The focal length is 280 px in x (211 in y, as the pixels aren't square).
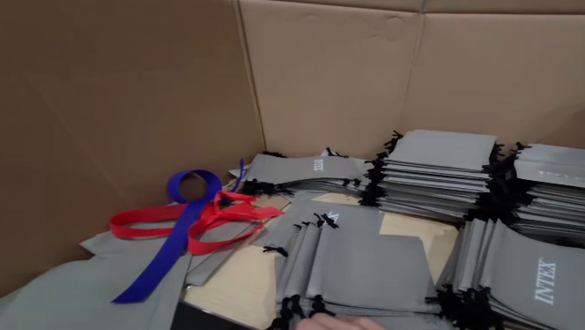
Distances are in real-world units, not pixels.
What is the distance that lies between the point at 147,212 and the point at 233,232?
0.448ft

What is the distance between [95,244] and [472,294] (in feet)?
1.725

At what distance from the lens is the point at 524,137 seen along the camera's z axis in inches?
21.26

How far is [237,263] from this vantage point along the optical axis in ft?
1.372

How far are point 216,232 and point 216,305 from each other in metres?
0.170

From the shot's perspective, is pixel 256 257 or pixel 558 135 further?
pixel 558 135

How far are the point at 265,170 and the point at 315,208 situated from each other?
0.176 metres

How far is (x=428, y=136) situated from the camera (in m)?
0.563

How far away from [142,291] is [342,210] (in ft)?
1.109

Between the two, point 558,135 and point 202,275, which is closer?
point 202,275

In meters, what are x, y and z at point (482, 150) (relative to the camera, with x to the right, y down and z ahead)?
(0.356, -0.040, 0.470)

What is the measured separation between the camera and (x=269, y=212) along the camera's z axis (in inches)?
21.29

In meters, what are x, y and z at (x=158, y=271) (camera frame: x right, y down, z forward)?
(-0.177, 0.193, 0.400)

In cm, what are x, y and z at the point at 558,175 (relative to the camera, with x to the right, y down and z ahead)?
(44.0, 1.7, 37.9)

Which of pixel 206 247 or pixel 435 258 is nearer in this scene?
pixel 435 258

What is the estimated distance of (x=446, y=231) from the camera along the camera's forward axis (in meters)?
0.447

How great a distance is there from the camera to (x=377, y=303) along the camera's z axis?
0.295 metres

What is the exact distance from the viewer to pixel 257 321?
0.317m

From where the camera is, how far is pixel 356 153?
0.754 meters

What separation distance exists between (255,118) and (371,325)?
2.091 ft

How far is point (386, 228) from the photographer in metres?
0.464
